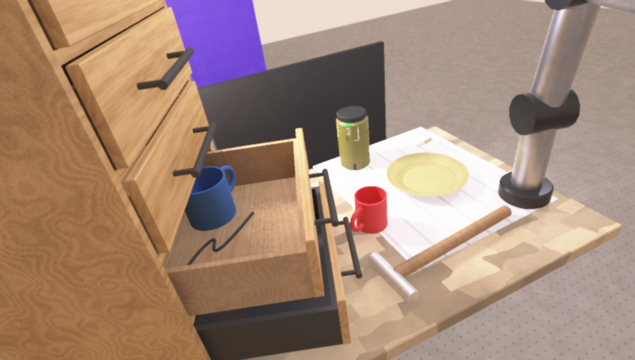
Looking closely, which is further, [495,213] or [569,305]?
[569,305]

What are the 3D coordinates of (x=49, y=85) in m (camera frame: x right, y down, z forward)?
(-0.216, -0.077, 0.297)

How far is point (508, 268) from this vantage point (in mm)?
649

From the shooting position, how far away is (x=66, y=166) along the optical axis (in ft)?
1.106

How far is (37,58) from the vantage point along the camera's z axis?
28.5 centimetres

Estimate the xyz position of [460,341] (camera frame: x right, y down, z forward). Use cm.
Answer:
(46.4, 52.5, 119.5)

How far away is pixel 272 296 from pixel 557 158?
6.615 feet

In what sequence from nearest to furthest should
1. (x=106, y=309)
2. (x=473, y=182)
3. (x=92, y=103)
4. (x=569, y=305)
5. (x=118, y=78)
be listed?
(x=92, y=103) < (x=118, y=78) < (x=106, y=309) < (x=473, y=182) < (x=569, y=305)

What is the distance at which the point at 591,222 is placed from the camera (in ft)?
2.349

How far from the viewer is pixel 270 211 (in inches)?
25.89

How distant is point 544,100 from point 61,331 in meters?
0.820

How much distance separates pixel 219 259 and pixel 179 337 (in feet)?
0.408

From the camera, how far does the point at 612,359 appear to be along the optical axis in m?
1.091

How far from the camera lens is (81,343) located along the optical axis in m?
0.476

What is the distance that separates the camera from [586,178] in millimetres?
1796

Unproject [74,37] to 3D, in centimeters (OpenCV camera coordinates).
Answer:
(-20.2, -11.8, 30.5)

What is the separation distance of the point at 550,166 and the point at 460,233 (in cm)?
155.3

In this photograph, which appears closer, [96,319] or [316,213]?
[96,319]

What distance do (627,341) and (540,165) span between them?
32.95 inches

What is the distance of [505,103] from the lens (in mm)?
2594

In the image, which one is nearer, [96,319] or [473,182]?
[96,319]

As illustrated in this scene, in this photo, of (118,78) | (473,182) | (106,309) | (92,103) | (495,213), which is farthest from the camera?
(473,182)

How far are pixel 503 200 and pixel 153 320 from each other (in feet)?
2.310
